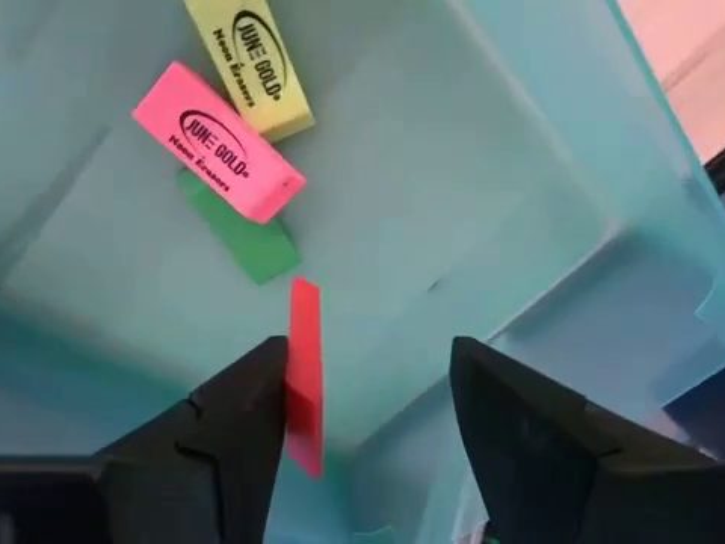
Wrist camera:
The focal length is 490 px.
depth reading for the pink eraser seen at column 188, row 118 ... 5.4 inches.
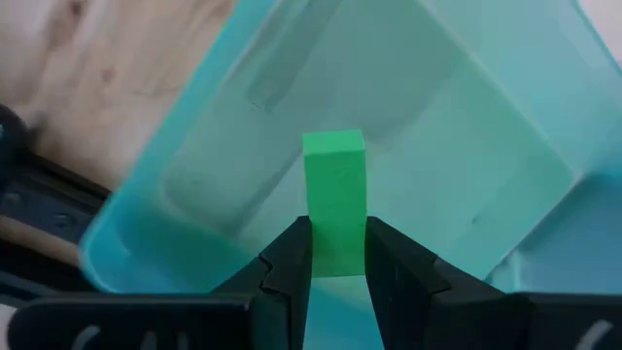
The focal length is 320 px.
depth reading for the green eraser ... 3.7 inches.
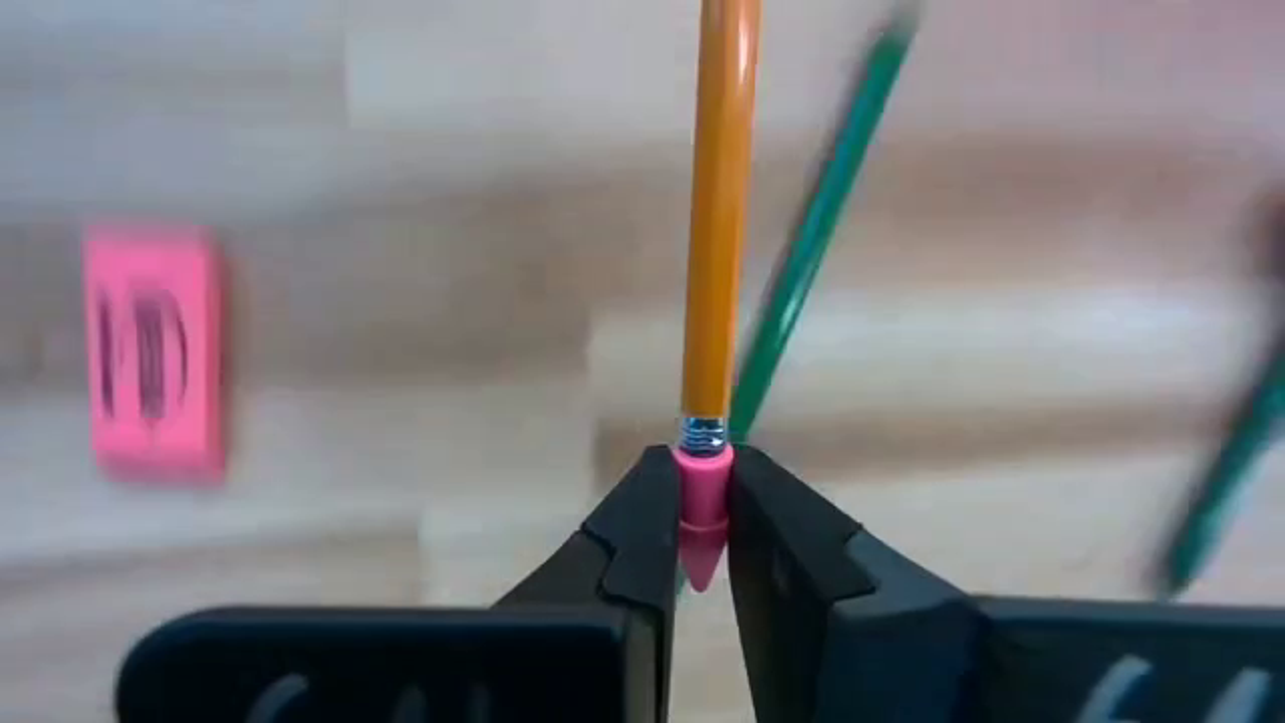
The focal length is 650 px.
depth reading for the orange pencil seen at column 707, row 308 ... 3.6 inches.
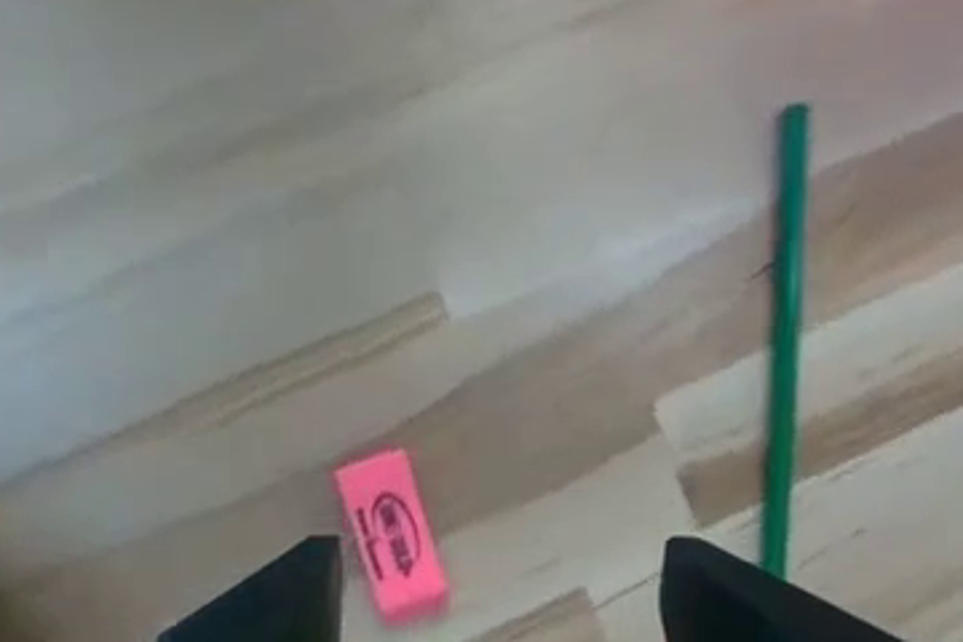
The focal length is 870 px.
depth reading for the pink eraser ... 9.8 inches.
